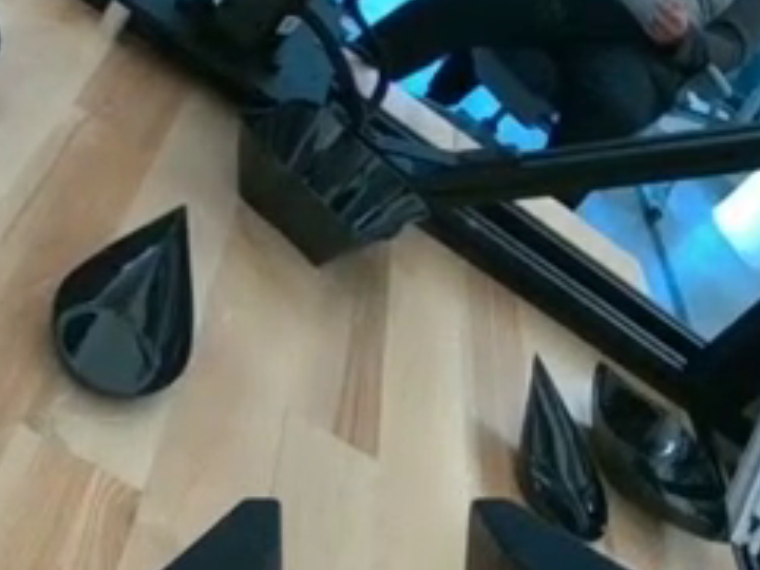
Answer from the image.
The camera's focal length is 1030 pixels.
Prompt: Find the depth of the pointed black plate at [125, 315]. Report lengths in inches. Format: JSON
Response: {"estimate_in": 13.7}

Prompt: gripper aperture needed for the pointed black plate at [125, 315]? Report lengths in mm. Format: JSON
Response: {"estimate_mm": 49}

